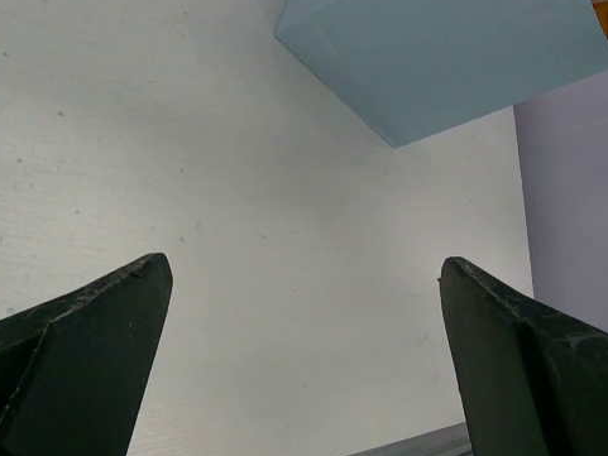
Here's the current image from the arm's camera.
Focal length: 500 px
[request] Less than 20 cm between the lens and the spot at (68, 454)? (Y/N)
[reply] Y
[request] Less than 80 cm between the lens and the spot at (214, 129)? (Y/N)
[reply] Y
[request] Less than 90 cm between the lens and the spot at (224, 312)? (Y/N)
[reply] Y
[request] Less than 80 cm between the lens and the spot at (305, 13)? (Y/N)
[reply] Y
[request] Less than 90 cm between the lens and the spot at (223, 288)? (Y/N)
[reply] Y
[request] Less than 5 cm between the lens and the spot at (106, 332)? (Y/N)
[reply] N
